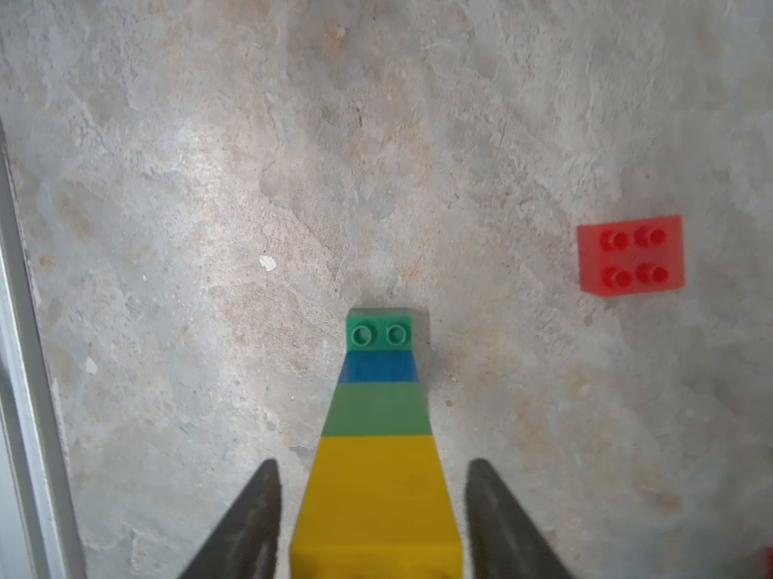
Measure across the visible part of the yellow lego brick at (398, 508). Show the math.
Actual size ≈ 3.1 cm
Edge pixels: (301, 508), (451, 508)
Size in the image = 451 − 301 = 150 px
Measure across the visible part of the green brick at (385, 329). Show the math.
Actual size ≈ 3.1 cm
Edge pixels: (346, 329), (411, 329)
Size in the image = 411 − 346 = 65 px
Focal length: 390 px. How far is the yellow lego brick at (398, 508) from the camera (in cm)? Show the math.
Depth = focal length × actual size / size in the image = 390 × 3.1 / 150 = 8.1 cm
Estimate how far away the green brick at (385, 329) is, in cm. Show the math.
Depth = focal length × actual size / size in the image = 390 × 3.1 / 65 = 18.6 cm
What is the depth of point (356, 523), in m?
0.077
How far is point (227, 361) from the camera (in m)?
0.208
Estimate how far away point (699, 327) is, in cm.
20.0
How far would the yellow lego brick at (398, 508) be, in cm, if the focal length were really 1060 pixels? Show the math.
Depth = focal length × actual size / size in the image = 1060 × 3.1 / 150 = 21.9 cm
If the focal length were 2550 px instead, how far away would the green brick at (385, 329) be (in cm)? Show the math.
Depth = focal length × actual size / size in the image = 2550 × 3.1 / 65 = 121.6 cm
